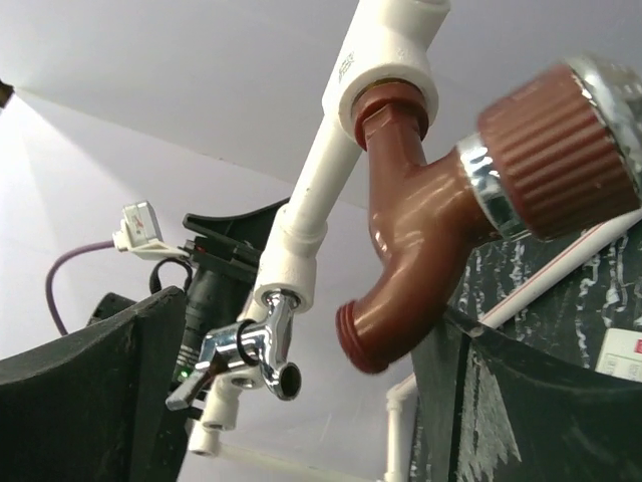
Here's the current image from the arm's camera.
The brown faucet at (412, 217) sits 0.11 metres from the camera.
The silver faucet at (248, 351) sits 0.25 metres from the camera.
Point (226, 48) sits 0.66 metres from the camera.
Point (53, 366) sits 0.08 metres from the camera.
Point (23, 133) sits 0.86 metres from the camera.
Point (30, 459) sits 0.07 metres from the camera.
